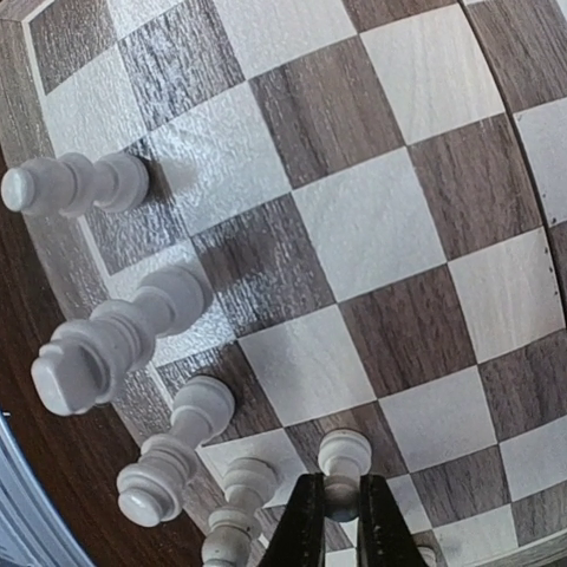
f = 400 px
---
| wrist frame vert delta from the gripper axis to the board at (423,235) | up by 5.8 cm |
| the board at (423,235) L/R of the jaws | right |
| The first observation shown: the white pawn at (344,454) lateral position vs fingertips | right by 0.1 cm |
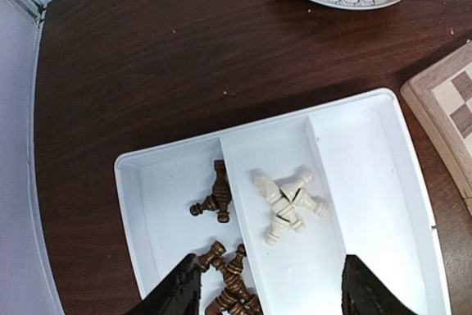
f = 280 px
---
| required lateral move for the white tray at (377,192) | right |
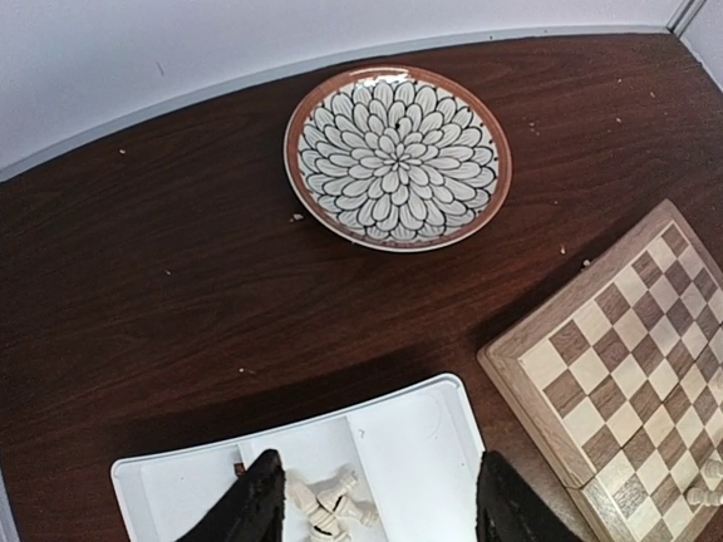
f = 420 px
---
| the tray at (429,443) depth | 30.3 cm |
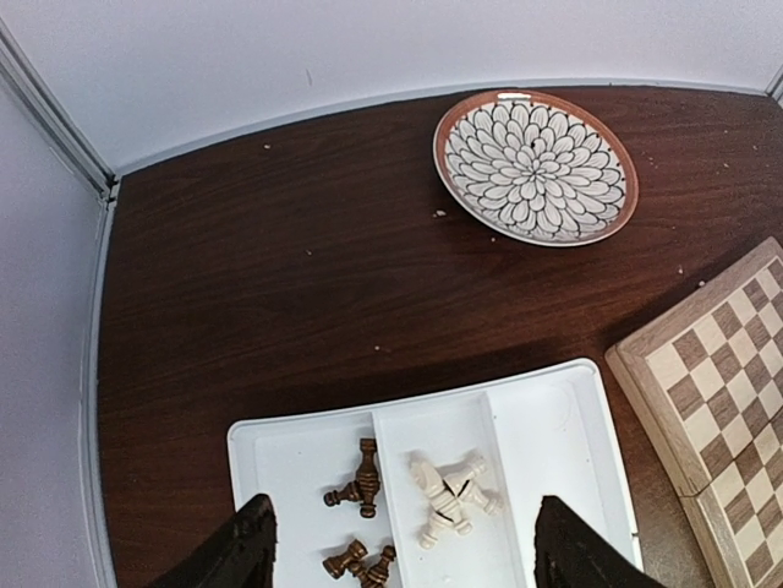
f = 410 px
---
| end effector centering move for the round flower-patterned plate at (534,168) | right by 12.9 cm, up by 5.3 cm |
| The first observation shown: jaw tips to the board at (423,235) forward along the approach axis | 3.1 cm |
